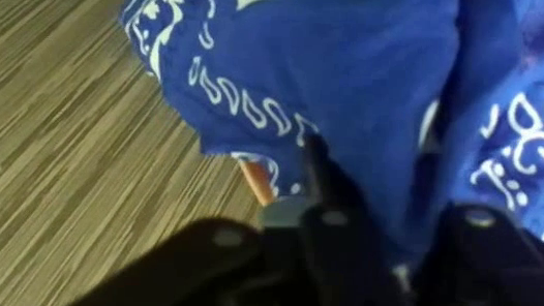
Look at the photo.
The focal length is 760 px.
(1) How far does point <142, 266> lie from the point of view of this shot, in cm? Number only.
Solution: 11.3
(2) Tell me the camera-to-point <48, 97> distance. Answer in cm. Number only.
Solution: 49.0
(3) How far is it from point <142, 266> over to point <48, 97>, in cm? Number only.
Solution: 40.1
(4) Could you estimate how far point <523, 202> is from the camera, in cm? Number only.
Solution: 15.8
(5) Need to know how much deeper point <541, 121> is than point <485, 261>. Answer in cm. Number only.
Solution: 3.9
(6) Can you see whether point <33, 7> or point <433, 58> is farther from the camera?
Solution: point <33, 7>
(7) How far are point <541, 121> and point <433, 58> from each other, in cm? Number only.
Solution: 2.9
